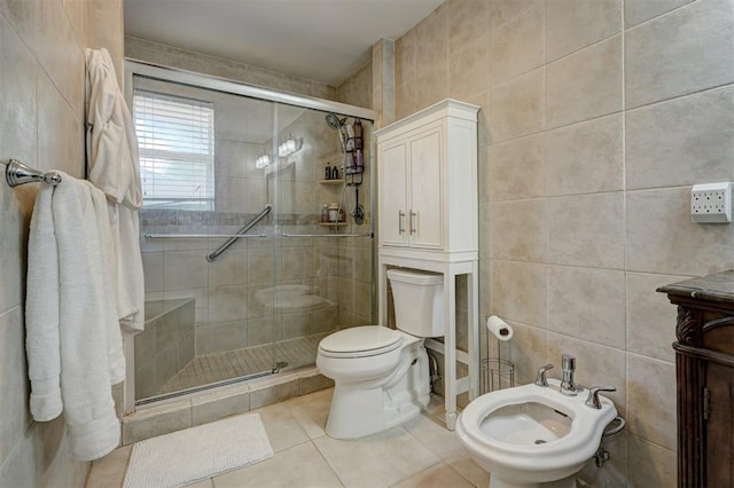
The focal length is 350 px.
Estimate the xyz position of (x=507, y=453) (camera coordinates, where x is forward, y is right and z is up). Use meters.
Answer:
(1.05, 0.42, -0.63)

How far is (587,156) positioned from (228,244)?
7.38 feet

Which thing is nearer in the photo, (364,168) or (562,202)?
(562,202)

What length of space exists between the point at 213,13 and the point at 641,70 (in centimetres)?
228

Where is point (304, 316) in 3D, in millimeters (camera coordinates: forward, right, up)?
(2688, -482, -562)

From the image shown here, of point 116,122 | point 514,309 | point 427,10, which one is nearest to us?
point 116,122

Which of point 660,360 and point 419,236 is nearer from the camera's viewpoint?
point 660,360

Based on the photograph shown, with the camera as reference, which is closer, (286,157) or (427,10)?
(427,10)

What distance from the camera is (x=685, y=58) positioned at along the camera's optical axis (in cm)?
112

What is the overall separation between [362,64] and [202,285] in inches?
84.1

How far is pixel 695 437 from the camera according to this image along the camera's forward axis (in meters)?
0.77

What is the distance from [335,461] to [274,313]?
48.4 inches

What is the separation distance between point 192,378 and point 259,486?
3.30 feet

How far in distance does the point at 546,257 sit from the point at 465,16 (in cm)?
139

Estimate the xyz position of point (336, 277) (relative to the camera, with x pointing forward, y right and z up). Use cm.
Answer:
(280, -24, -27)

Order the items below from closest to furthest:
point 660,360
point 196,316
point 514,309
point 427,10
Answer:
point 660,360, point 514,309, point 427,10, point 196,316

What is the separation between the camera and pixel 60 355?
874 mm

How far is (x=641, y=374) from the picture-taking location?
125 cm

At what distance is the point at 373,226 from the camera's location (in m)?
2.64

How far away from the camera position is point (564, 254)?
148cm

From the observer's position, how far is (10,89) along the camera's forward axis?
2.55 ft

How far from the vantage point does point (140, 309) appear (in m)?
1.54

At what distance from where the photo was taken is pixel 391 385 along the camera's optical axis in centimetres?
194
